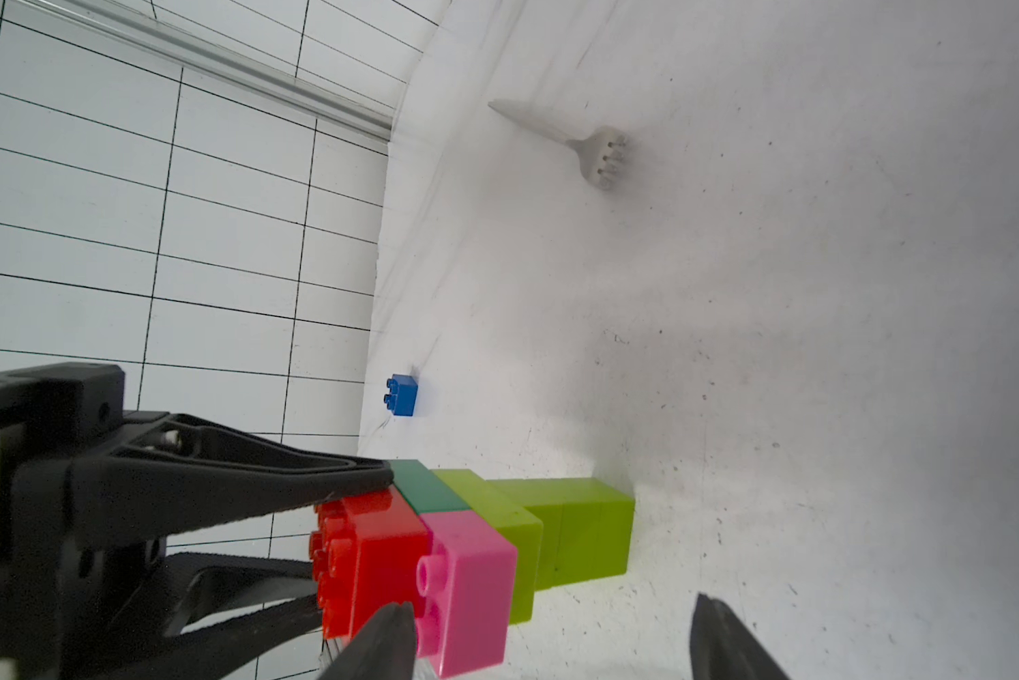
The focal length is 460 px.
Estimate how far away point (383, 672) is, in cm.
8.1
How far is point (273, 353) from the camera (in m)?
0.673
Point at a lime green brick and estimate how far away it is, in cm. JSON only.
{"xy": [582, 509], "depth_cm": 18.6}
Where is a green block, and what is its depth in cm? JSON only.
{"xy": [505, 515], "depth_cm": 15.8}
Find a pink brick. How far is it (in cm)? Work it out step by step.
Position in the image: (468, 569)
Endpoints: (420, 592), (510, 597)
Size in pixels = √((510 - 420)² + (597 - 592)²) = 90 px
Actual size ≈ 2.5 cm
Distance from the camera = focal length · actual size / size in pixels = 460 · 2.5 / 90 = 12.8 cm
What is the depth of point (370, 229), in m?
0.750
